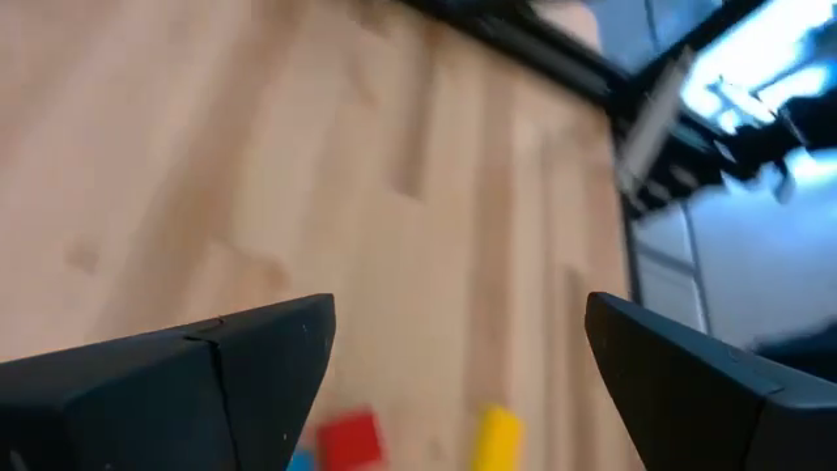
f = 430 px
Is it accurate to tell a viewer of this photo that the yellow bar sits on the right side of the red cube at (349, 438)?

Yes

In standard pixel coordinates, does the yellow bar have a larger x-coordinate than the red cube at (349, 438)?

Yes

